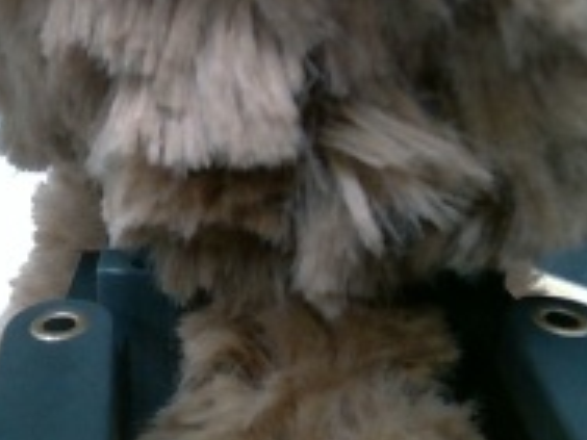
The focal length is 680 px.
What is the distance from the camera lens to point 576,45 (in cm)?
5.8

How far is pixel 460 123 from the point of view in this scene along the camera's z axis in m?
0.065

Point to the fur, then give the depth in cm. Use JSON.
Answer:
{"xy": [307, 104], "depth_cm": 6.2}

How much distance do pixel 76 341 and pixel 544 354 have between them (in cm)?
4.5

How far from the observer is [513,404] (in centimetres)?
7.1

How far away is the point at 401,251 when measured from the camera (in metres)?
0.070

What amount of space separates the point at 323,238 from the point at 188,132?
0.057ft

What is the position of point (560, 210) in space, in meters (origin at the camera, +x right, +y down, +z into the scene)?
(0.025, -0.001, 0.068)

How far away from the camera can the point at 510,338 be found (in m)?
0.073

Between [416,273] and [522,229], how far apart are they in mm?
11

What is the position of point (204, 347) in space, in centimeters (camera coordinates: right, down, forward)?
(-1.0, 1.4, 7.3)

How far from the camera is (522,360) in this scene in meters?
0.069

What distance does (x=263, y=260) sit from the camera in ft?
0.237

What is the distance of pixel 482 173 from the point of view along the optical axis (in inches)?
2.57

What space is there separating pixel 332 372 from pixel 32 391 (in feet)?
0.098
